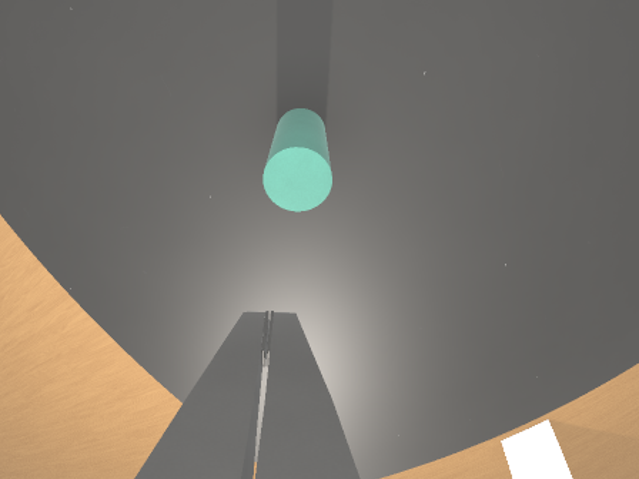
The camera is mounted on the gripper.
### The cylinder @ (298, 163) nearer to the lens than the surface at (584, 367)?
Yes.

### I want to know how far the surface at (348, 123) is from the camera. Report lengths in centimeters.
26.1 centimeters.

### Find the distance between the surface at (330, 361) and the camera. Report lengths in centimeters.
36.6 centimeters.

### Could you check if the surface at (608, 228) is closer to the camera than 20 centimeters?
No.

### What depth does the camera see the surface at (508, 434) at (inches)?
77.0 inches.

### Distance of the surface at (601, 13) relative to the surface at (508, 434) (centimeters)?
228.5 centimeters.

